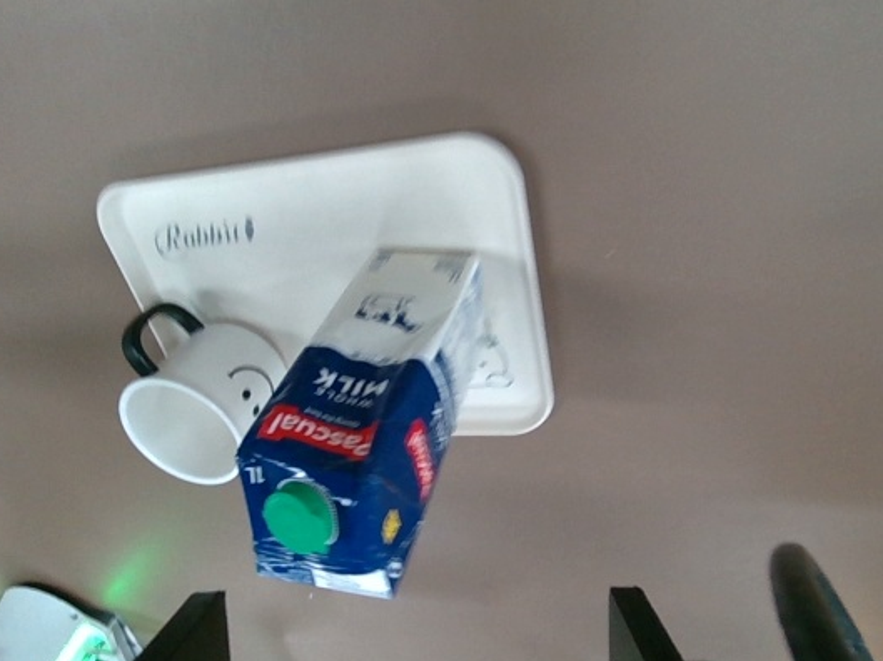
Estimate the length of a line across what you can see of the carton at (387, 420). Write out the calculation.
True span ≈ 9.1 cm
Endpoints: (280, 384), (448, 441)
Span in the image = √((448 − 280)² + (441 − 384)²) = 177 px
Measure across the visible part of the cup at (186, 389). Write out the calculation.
True span ≈ 11.1 cm
Endpoints: (152, 461), (218, 323)
Span in the image = √((218 − 152)² + (461 − 323)²) = 153 px
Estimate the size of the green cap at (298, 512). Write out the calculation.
True span ≈ 3.3 cm
Endpoints: (277, 491), (330, 544)
Span in the image = √((330 − 277)² + (544 − 491)²) = 75 px
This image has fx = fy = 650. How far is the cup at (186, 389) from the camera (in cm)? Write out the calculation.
Depth = focal length × true span / span in the image = 650 × 11.1 / 153 = 47.2 cm
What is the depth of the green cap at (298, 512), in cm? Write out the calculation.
Depth = focal length × true span / span in the image = 650 × 3.3 / 75 = 28.6 cm
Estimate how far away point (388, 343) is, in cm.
33.9
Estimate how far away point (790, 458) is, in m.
0.453
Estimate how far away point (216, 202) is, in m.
0.435
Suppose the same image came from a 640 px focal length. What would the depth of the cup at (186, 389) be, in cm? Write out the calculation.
Depth = focal length × true span / span in the image = 640 × 11.1 / 153 = 46.4 cm
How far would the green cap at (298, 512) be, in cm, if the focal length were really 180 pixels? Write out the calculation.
Depth = focal length × true span / span in the image = 180 × 3.3 / 75 = 7.9 cm
